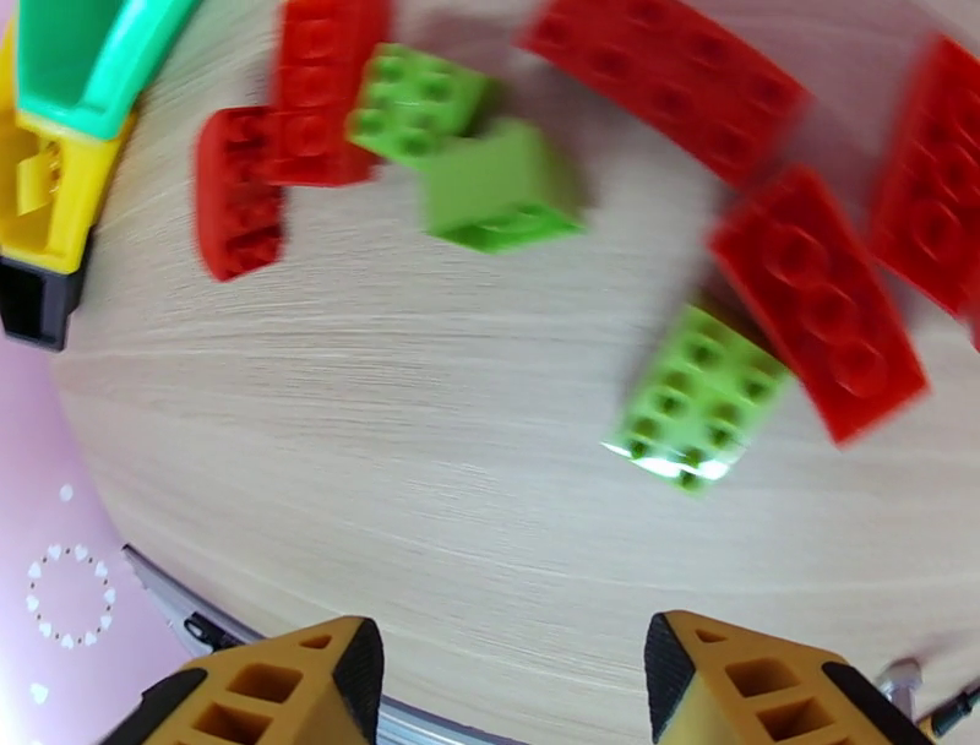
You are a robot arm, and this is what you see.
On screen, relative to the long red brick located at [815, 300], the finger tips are lower.
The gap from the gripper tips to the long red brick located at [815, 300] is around 10 cm.
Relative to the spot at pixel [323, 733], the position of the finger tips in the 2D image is higher.
